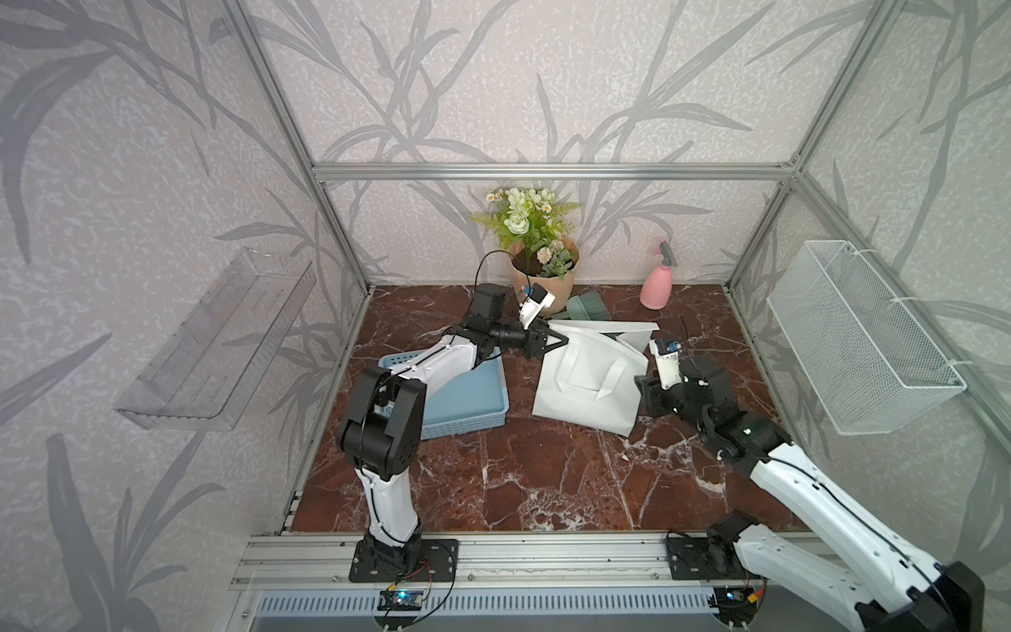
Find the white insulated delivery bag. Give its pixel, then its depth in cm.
(589, 379), 86.7 cm
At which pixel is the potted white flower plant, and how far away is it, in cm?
(533, 224), 94.3 cm
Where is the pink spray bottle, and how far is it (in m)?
(656, 294), 1.146 m
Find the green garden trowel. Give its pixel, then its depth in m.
(590, 305), 1.160 m
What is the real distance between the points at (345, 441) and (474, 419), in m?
0.382
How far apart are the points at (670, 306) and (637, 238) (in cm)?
22.9
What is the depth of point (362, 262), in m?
1.201
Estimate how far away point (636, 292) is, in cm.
121.5
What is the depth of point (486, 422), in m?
0.896
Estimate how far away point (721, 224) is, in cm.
111.9
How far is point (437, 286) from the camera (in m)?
1.242
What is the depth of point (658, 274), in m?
1.094
